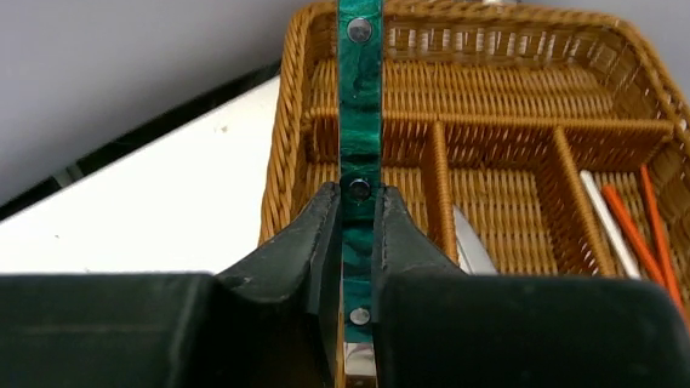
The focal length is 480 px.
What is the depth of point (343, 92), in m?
0.130
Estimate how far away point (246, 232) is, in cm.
31.9
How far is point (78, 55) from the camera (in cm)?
29.5
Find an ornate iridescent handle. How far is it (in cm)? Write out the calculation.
Pixel: (359, 7)
Endpoints: (340, 163), (380, 163)
Span in the image = 380 - 340 = 40 px
True span ≈ 1.1 cm
Distance from the camera = focal length · true span / span in the image = 480 · 1.1 / 40 = 13.2 cm
